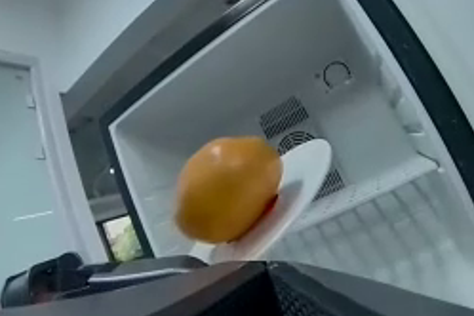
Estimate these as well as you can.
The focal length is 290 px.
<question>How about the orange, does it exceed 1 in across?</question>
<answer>yes</answer>
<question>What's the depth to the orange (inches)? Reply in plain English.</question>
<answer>From the viewpoint of this photo, the orange is 6.8 in away.</answer>
